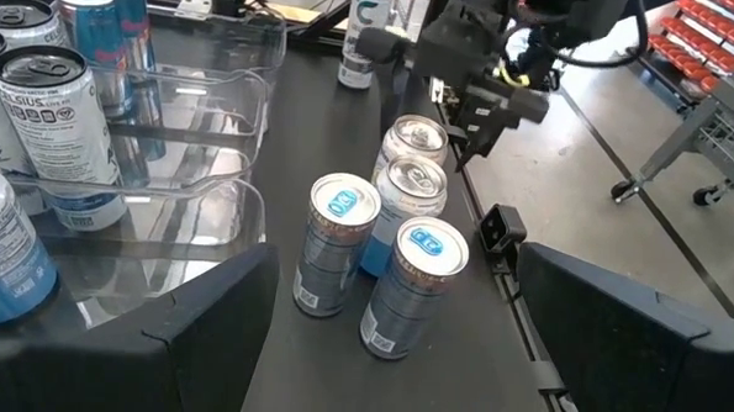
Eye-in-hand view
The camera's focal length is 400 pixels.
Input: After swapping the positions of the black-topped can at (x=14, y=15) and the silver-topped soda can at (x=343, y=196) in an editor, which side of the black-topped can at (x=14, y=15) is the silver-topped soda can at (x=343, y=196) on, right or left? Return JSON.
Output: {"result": "left"}
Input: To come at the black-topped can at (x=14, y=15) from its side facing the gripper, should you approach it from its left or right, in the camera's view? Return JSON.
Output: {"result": "right"}
